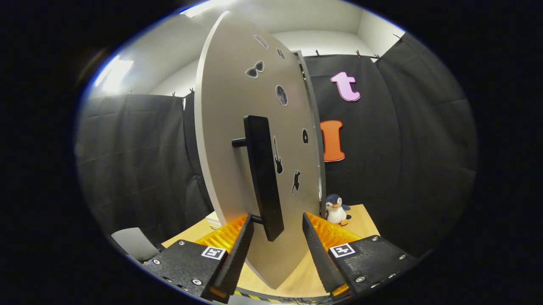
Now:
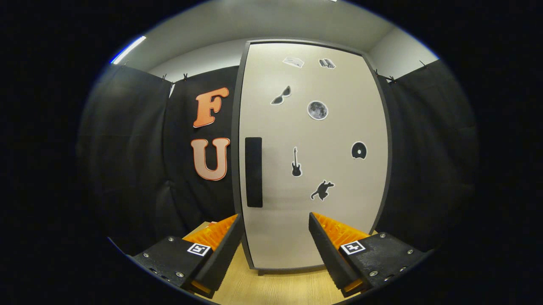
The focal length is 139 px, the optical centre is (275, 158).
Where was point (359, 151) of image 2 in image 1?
[305, 137]
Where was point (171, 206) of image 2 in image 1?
[199, 198]
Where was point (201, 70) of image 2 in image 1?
hidden
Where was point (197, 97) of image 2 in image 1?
hidden
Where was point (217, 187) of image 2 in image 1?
hidden
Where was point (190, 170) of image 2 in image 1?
hidden
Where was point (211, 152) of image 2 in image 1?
hidden
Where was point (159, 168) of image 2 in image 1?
[186, 167]
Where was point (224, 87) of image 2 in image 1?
hidden
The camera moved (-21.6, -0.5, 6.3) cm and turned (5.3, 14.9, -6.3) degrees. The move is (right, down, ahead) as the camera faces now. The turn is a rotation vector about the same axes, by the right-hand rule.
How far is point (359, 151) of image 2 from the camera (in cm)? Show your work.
Match in image 1: (305, 137)
Lens distortion: too large to triangulate
Depth by eye ≈ 28.3 cm
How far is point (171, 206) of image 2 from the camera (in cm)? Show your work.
Match in image 1: (199, 198)
Lens distortion: too large to triangulate
Depth by eye ≈ 79.7 cm
